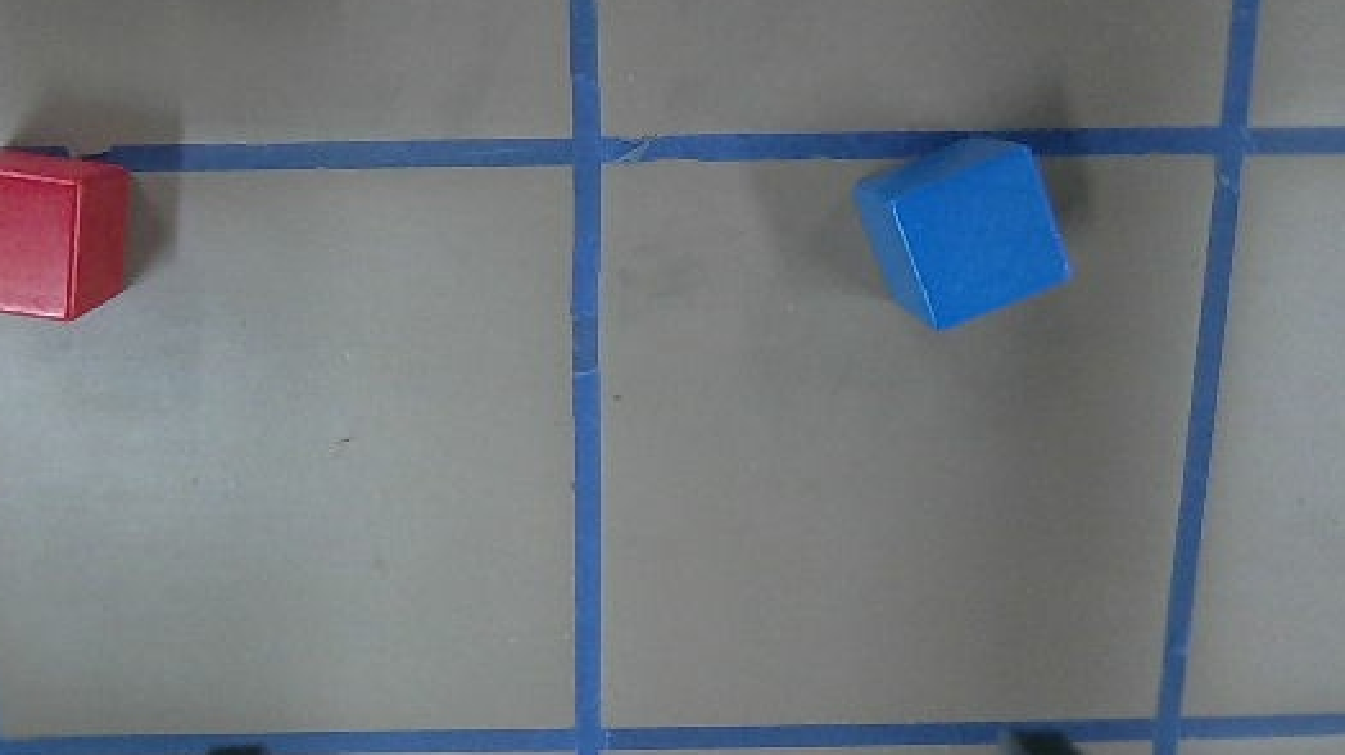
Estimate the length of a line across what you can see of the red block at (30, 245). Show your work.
Real size ≈ 5.4 cm
Endpoints: (27, 315), (34, 156)
Size in the image = √((34 − 27)² + (315 − 156)²) = 159 px
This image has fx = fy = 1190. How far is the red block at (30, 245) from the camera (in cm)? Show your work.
Depth = focal length × real size / size in the image = 1190 × 5.4 / 159 = 40.4 cm
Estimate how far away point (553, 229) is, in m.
0.45
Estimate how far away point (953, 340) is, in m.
0.46
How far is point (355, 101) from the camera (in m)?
0.44
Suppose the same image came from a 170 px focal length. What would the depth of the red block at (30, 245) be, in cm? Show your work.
Depth = focal length × real size / size in the image = 170 × 5.4 / 159 = 5.8 cm
